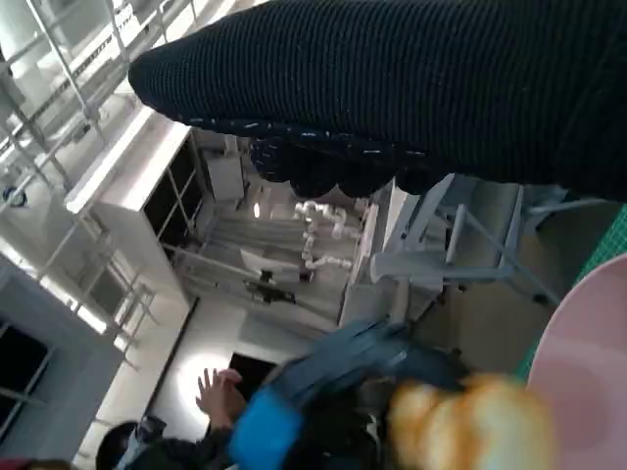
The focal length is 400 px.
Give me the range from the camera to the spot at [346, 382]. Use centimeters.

That's 18.5 centimeters.

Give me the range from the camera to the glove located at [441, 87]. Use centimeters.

That's 8.3 centimeters.

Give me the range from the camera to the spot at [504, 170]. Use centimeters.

That's 8.9 centimeters.

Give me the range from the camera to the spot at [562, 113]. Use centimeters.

That's 7.7 centimeters.

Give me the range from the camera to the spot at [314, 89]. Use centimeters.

That's 8.7 centimeters.

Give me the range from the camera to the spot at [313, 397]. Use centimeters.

That's 18.5 centimeters.

